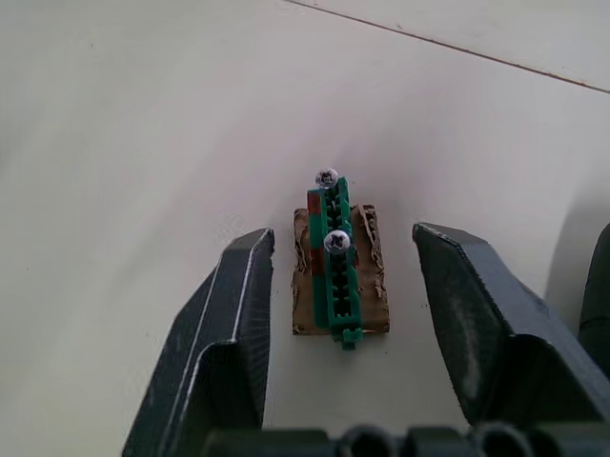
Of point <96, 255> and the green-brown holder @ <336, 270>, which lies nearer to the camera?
green-brown holder @ <336, 270>
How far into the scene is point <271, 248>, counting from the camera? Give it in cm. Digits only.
10.5
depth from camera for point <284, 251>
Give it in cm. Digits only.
11.0
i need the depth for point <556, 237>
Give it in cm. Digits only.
10.1
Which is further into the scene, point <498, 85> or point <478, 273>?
point <498, 85>
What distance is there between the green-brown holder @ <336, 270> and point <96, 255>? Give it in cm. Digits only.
7.4
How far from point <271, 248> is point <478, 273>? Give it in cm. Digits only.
5.6
